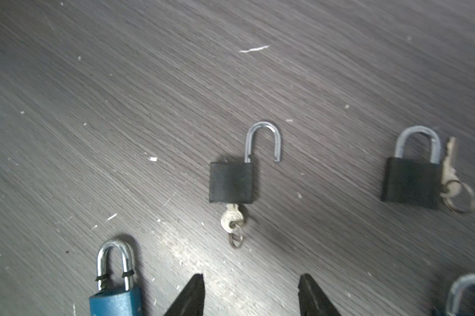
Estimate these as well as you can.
Splitting the photo down the middle, which half would be safe to throw away if the shackle at [416, 129] is needed, left or right?
left
If a sideways scanning beam hits the dark grey padlock at [231, 176] after the black padlock at [412, 177], is it travelling toward the right or left?
left
Pushing the shackle at [416, 129] rightward: does that bring it nearer the image centre?
no
If a scanner bar swept this photo starting at its right side, which would it pass over later, the dark grey padlock at [231, 176] or the black padlock at [412, 177]?
the dark grey padlock
